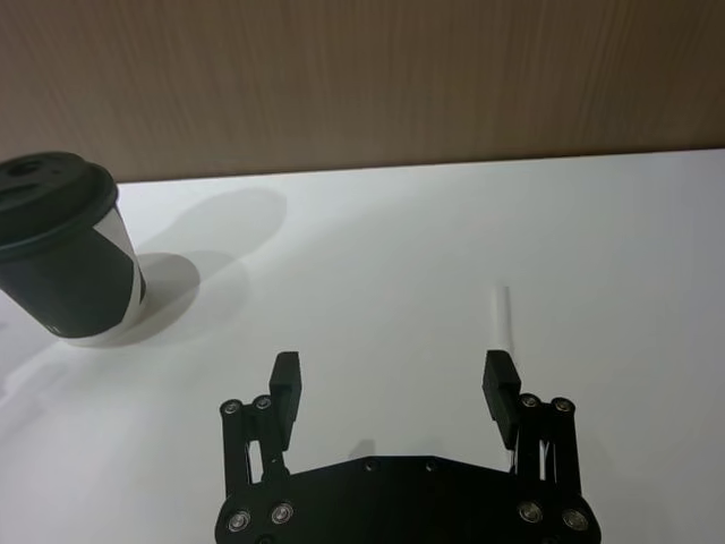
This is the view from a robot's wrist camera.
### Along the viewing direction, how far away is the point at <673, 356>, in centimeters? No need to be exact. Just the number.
28

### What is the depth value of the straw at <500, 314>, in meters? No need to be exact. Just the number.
0.32

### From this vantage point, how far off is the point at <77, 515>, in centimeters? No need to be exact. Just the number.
23

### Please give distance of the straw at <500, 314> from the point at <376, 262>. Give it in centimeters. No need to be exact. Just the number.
11

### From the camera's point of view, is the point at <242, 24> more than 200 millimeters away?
yes

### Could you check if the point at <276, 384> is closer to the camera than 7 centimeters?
no

